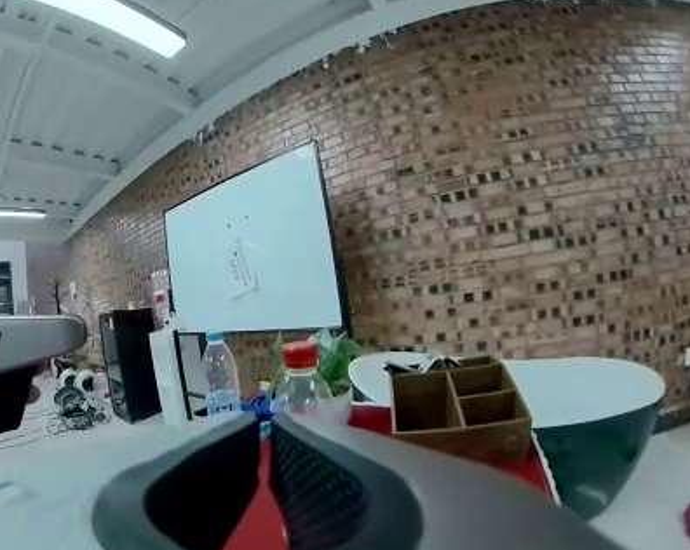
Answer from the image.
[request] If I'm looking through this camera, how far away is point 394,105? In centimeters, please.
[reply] about 139.3 cm
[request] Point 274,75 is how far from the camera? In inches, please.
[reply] about 63.0 in
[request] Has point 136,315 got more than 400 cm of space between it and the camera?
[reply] nope
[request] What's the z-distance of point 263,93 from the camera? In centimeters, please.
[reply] about 163.6 cm
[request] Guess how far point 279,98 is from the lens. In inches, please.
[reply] about 63.0 in
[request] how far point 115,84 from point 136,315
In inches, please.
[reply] about 84.2 in
